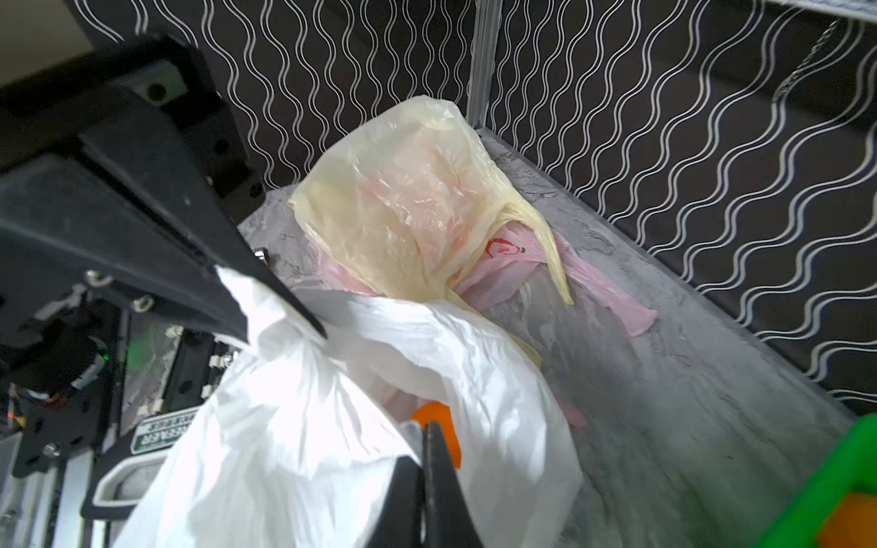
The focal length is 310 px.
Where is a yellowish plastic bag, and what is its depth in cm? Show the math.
Pixel: (403, 200)
Edge pixels: (371, 288), (509, 180)
Size in pixels = √((509 - 371)² + (288 - 180)²) = 175 px
Actual size ≈ 26.7 cm
Depth = focal length × actual size / size in pixels = 310 × 26.7 / 175 = 47.3 cm
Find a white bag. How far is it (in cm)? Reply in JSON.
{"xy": [303, 423], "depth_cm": 9.4}
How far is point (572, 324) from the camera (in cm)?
40.9
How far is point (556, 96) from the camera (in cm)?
58.0
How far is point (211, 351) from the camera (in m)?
0.368
